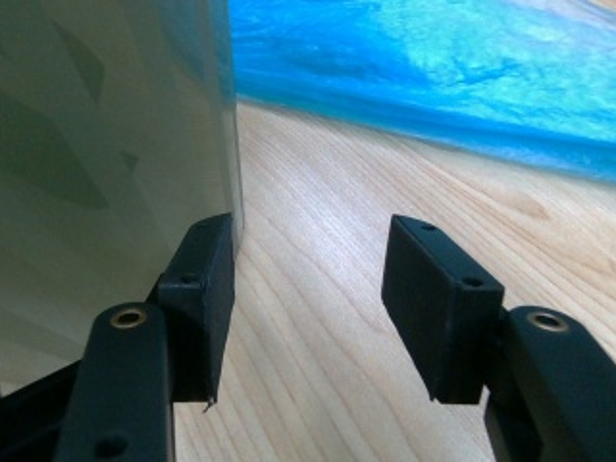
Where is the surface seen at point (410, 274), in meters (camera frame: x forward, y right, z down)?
(0.093, 0.022, 0.009)

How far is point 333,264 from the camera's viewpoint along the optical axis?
18.4 centimetres

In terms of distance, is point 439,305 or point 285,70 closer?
point 439,305

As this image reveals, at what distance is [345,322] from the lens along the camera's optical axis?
17.1 centimetres

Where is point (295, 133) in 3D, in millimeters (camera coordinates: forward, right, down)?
(223, -7, -52)

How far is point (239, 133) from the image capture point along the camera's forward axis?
224mm

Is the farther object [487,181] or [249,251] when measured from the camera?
[487,181]

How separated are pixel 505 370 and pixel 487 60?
22.8 centimetres

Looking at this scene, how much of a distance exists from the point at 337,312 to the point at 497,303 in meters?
0.102

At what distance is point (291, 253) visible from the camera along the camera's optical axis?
0.613 feet

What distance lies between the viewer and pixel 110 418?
0.048 metres

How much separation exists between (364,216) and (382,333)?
5.5 cm

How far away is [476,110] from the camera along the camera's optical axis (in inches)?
8.99

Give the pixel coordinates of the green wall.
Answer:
(35,174)

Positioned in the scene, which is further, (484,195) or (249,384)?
(484,195)

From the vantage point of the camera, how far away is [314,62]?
250mm

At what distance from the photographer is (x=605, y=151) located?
0.214 metres

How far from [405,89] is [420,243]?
170 mm
